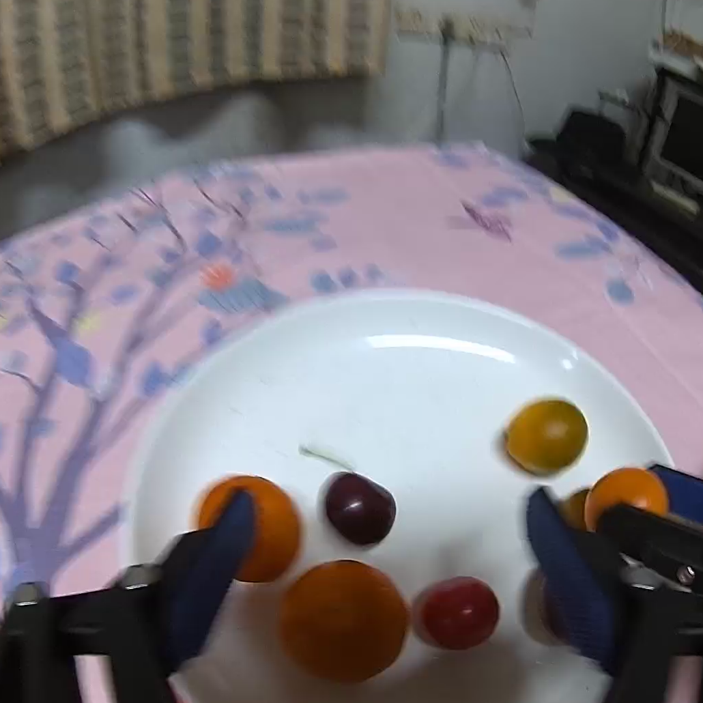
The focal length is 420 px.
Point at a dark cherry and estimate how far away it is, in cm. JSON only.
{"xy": [358, 507], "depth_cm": 15.0}
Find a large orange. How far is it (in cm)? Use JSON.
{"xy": [345, 617], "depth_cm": 11.7}
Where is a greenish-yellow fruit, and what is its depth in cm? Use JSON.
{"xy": [545, 437], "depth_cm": 18.3}
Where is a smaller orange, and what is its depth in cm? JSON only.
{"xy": [268, 530], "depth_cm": 14.2}
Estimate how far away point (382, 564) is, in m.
0.167
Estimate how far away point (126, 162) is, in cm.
65.9
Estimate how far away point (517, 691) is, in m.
0.128
